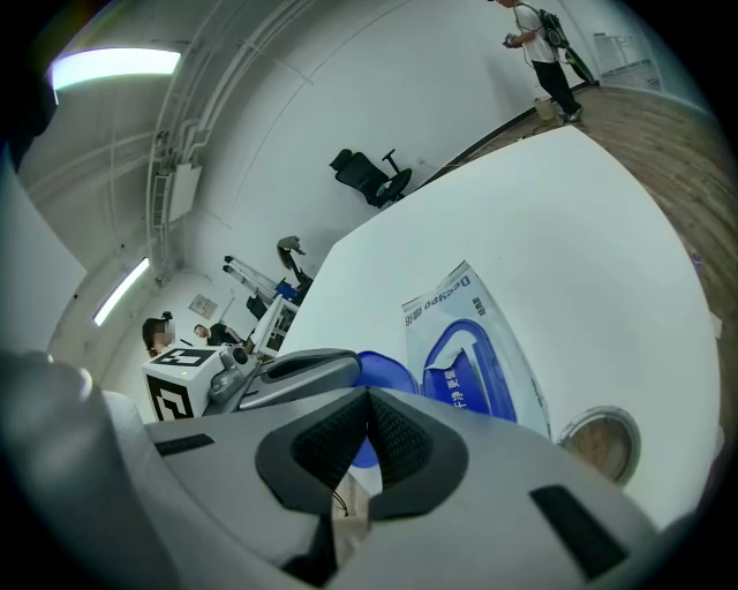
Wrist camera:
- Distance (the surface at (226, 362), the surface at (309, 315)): 0.44 m.
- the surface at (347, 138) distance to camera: 1.67 m.
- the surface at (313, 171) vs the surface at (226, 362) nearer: The surface at (226, 362).
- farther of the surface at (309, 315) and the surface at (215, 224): The surface at (215, 224).
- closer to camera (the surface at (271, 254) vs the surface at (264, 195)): The surface at (264, 195).
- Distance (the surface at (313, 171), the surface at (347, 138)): 0.61 m.
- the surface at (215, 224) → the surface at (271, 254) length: 1.20 m.
